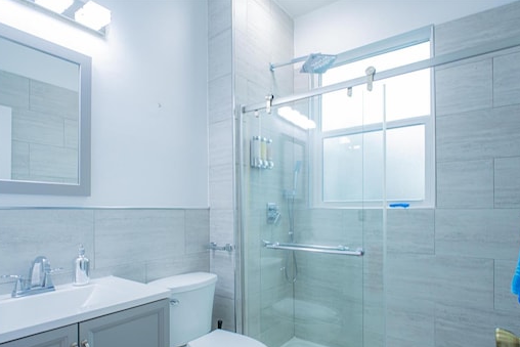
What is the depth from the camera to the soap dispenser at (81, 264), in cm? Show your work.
Opposite edges: (81, 244), (81, 285)
Actual size across the view ≈ 19.4 cm
Size in the image = 285 - 244 = 41 px
Focal length ≈ 310 px
Depth = focal length * actual size / size in the image = 310 * 19.4 / 41 = 146.7 cm
